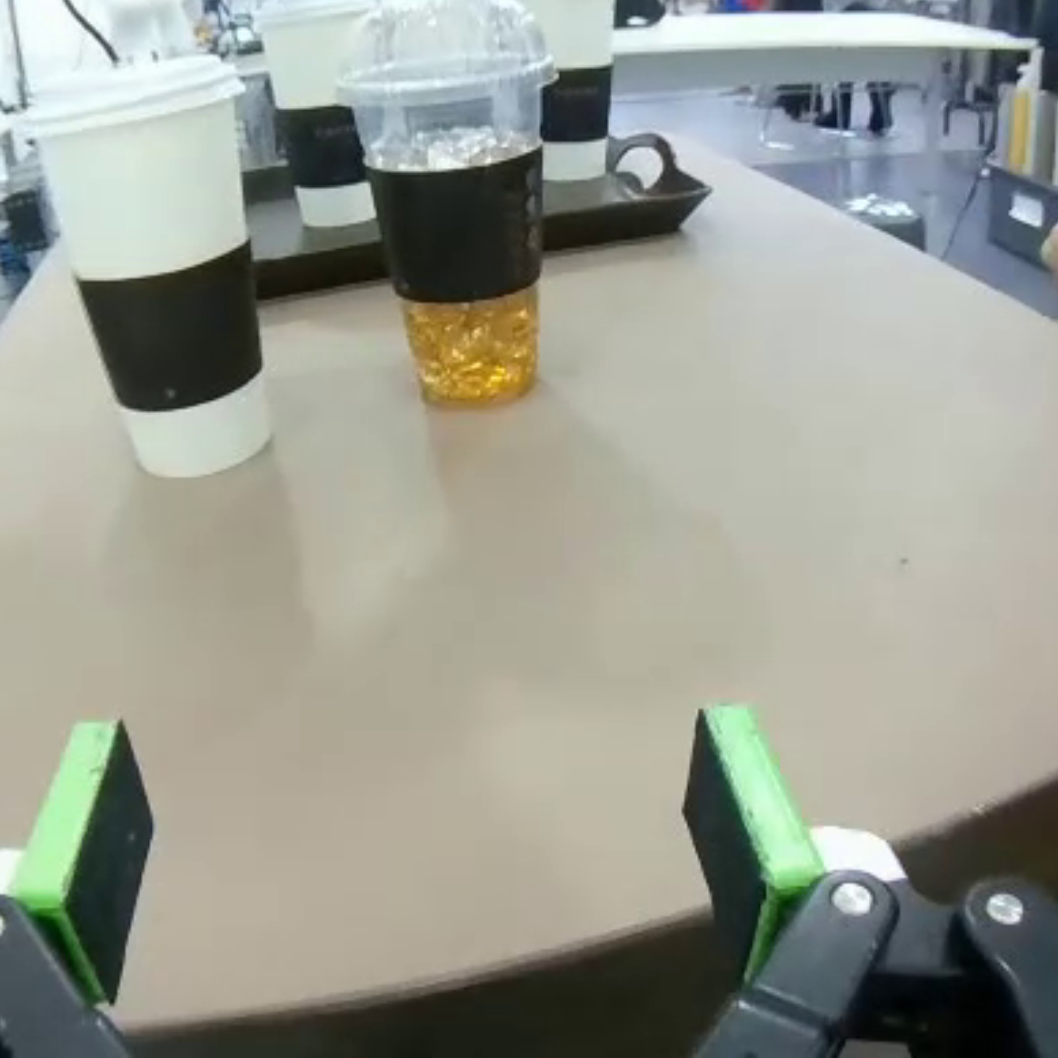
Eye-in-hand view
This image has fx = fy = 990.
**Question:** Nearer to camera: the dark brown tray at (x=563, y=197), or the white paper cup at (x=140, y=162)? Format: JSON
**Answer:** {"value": "white paper cup"}

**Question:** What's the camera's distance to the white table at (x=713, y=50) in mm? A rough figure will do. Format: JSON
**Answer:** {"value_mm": 1842}

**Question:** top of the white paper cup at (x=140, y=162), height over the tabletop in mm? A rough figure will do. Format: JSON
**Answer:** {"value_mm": 163}

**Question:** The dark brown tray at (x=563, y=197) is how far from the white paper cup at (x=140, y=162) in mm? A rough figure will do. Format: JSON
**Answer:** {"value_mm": 447}

